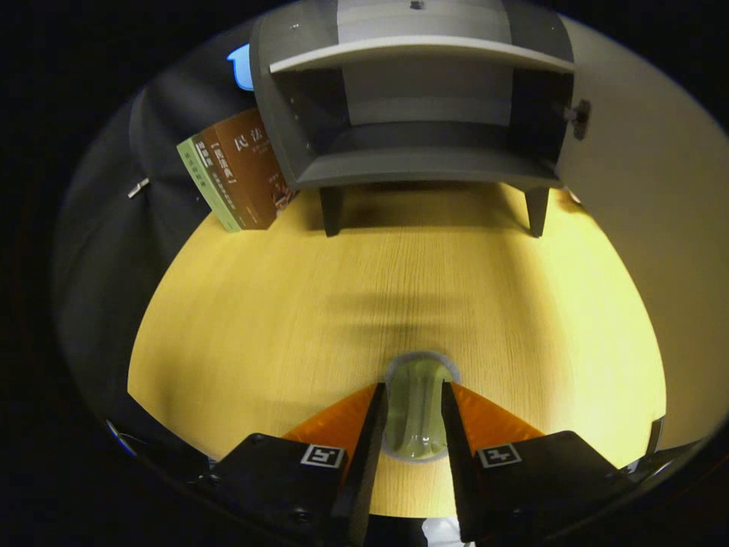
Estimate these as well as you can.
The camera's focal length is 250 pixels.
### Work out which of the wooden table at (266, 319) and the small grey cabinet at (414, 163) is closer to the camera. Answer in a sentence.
It's the small grey cabinet.

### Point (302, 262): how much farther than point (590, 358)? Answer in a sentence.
Point (302, 262) sits 18.0 centimetres further back.

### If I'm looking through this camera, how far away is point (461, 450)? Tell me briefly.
Roughly 6.7 centimetres from the viewpoint.

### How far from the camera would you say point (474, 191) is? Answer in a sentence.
The depth is 38.2 centimetres.

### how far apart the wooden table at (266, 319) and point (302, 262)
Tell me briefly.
Looks like 10.5 centimetres.

